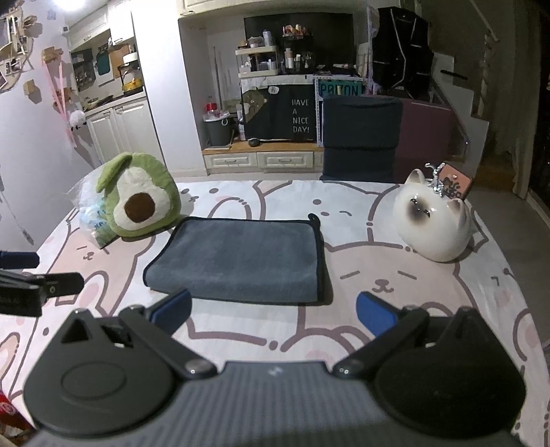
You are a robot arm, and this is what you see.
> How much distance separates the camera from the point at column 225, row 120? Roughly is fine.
206 centimetres.
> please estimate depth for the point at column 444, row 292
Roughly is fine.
34 centimetres.
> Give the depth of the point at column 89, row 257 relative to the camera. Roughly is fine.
48 centimetres.
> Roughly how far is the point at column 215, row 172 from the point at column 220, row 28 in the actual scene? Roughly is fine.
143 centimetres.
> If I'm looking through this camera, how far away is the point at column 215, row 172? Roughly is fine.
231 centimetres.
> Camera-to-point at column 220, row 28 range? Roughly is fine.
175 centimetres.
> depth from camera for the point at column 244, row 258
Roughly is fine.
43 centimetres.
